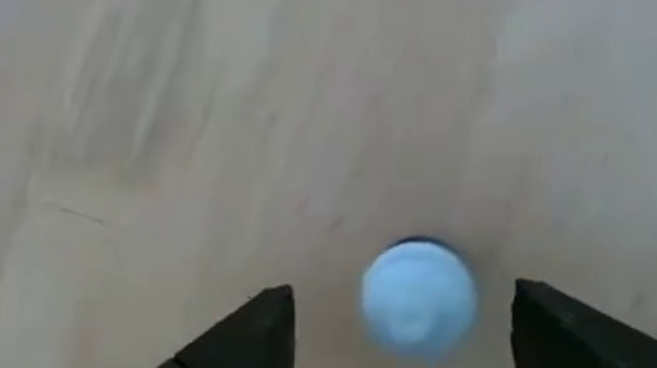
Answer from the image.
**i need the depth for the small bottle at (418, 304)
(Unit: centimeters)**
About 10.3 cm.

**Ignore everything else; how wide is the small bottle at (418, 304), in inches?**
roughly 0.8 in

